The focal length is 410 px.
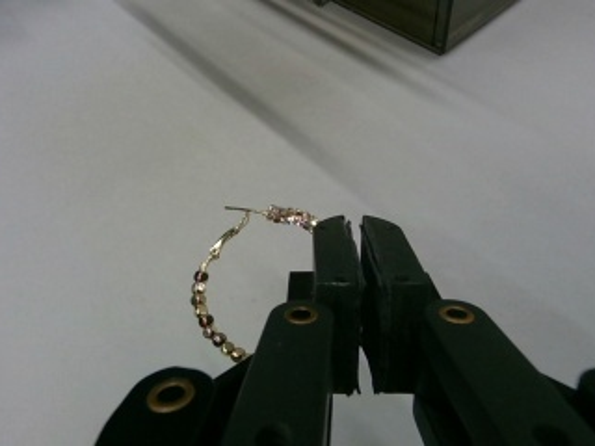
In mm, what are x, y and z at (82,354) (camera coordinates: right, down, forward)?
(-84, 51, 162)

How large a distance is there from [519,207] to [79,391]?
0.616 feet

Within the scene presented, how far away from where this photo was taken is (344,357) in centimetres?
7.5

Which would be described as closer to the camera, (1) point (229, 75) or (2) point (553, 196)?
(2) point (553, 196)

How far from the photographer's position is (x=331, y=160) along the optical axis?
194 mm

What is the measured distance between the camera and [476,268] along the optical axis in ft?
0.502

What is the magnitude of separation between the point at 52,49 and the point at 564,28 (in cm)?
33.1

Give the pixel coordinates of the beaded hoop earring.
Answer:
(220,279)

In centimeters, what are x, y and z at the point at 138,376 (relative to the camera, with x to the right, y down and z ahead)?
(-5.9, 5.7, 15.3)

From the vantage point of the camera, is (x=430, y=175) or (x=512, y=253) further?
(x=430, y=175)

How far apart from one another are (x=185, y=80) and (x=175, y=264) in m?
0.126

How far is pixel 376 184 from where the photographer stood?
7.17 inches

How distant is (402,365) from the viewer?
7.4 centimetres

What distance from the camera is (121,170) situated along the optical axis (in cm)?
21.5

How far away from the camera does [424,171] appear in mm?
181

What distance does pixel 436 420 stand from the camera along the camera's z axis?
6.4 cm

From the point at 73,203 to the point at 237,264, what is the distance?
97 millimetres

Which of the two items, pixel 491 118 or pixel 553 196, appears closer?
pixel 553 196
